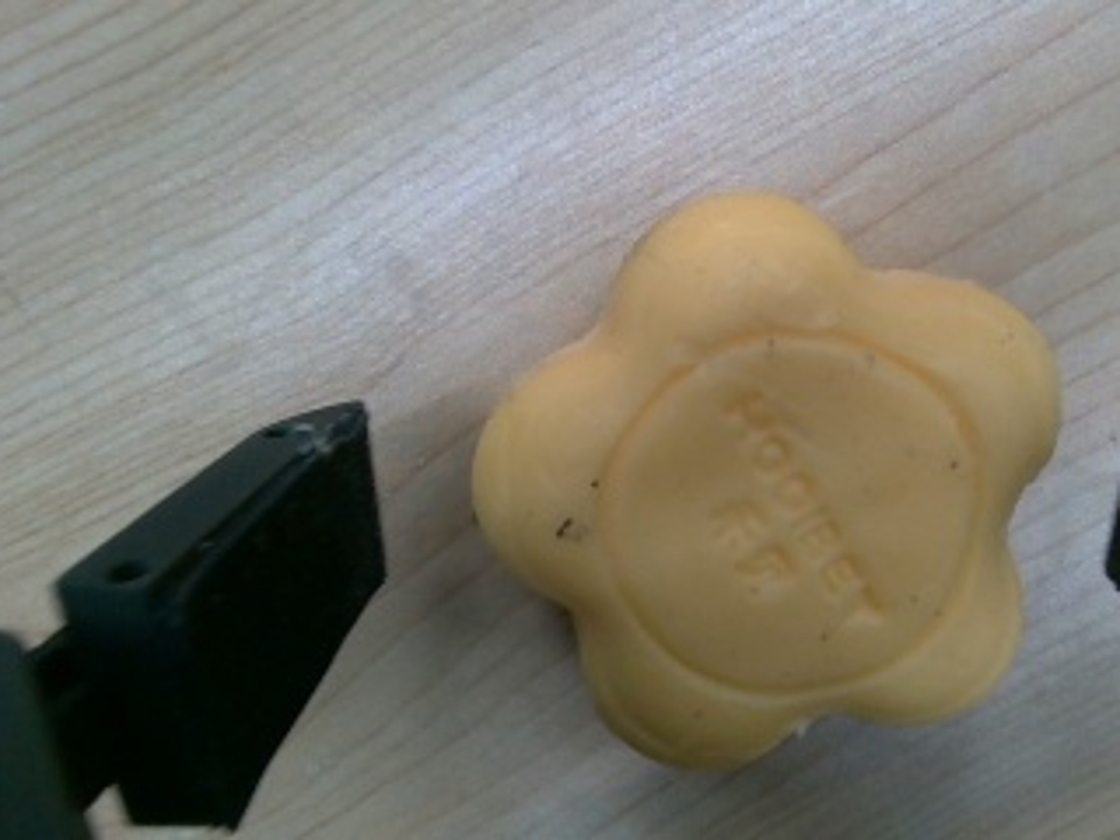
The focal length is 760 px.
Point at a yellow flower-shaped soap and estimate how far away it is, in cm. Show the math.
Pixel: (754, 463)
Edge pixels: (518, 385), (1020, 616)
Apparent size = √((1020 − 518)² + (616 − 385)²) = 553 px
Real size ≈ 6.1 cm
Depth = focal length × real size ÷ apparent size = 760 × 6.1 ÷ 553 = 8.4 cm
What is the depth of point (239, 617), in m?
0.064
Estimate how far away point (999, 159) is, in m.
0.104
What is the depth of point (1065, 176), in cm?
10.5
